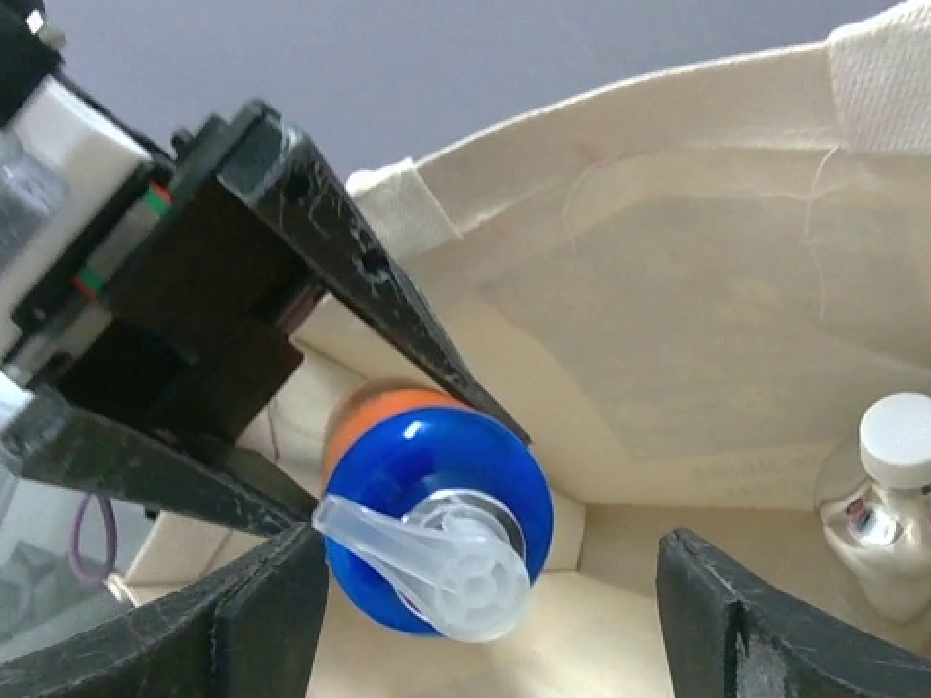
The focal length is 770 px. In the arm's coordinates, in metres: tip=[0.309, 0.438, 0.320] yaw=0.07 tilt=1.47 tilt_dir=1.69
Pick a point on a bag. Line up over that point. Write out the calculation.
Bag: pixel (687, 264)
Going straight down, the gripper lands at: (514, 541)
Gap right in the image ~ 0.031 m
Gap up in the image ~ 0.153 m
Image right, in the arm's axes = (cos(yaw), sin(yaw)) = (cos(0.07), sin(0.07)) = (0.998, 0.070)
Image up, in the arm's axes = (-sin(yaw), cos(yaw)) = (-0.070, 0.998)
Move = gap right * image right + gap up * image up = 0.031 * (0.998, 0.070) + 0.153 * (-0.070, 0.998) = (0.020, 0.155) m
Goal = tip + move = (0.309, 0.438) + (0.020, 0.155) = (0.329, 0.593) m
Length of the move = sqrt(0.020**2 + 0.155**2) = 0.156 m
Lined up to begin with (within 0.02 m)? 0.156 >= 0.02, so no
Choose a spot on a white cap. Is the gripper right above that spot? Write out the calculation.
White cap: pixel (908, 427)
Going straight down, the gripper lands at: (514, 541)
Gap right in the image ~ 0.092 m
Gap up in the image ~ 0.086 m
Image right, in the arm's axes = (cos(yaw), sin(yaw)) = (cos(0.07), sin(0.07)) = (0.998, 0.070)
Image up, in the arm's axes = (-sin(yaw), cos(yaw)) = (-0.070, 0.998)
Move = gap right * image right + gap up * image up = 0.092 * (0.998, 0.070) + 0.086 * (-0.070, 0.998) = (0.086, 0.092) m
Goal = tip + move = (0.309, 0.438) + (0.086, 0.092) = (0.395, 0.530) m
Length of the move = sqrt(0.086**2 + 0.092**2) = 0.126 m
Lined up (within 0.02 m)? 0.126 >= 0.02, so no
